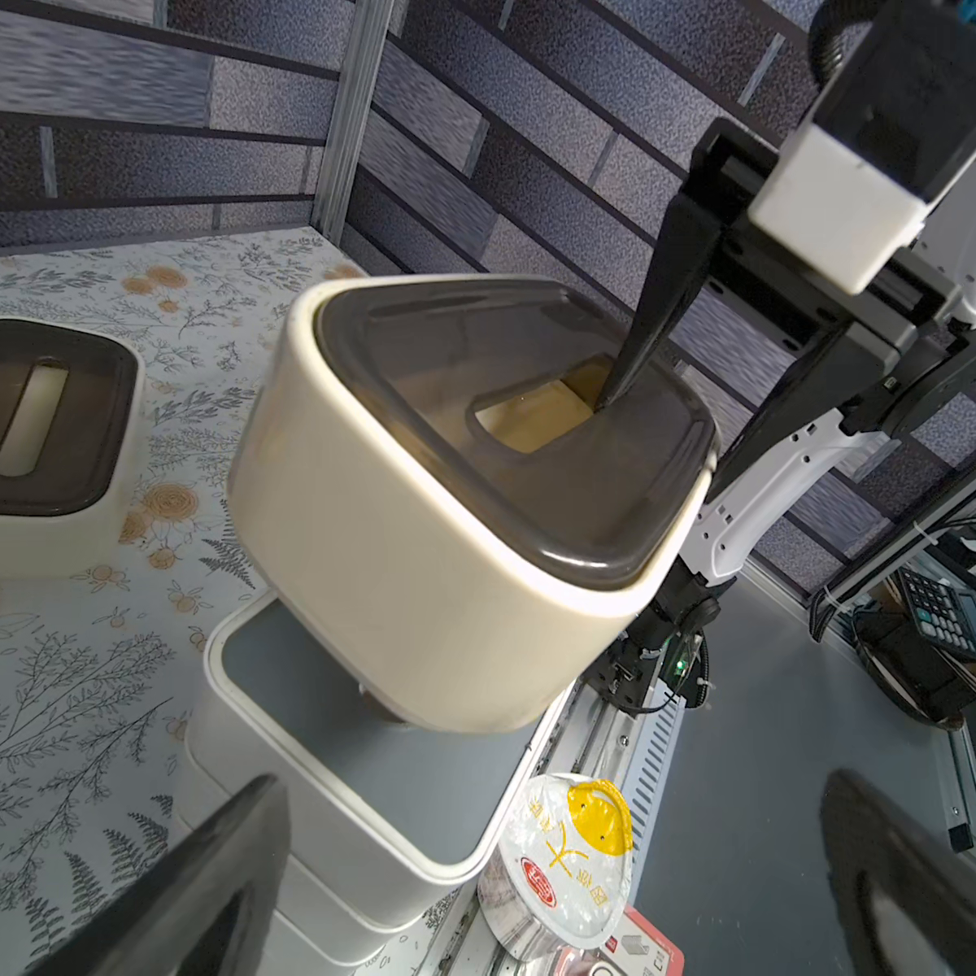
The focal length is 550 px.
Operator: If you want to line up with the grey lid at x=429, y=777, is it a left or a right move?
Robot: Left.
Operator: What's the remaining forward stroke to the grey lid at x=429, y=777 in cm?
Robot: 6.8 centimeters.
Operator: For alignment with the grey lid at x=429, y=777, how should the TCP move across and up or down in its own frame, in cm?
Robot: 4.2 centimeters left and 8.8 centimeters down.
